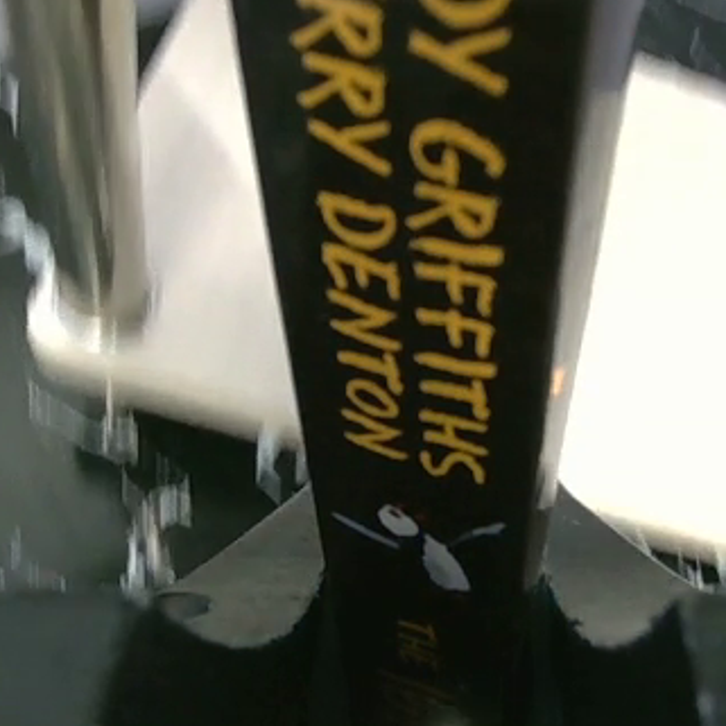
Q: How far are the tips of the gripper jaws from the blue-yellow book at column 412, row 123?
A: about 10.5cm
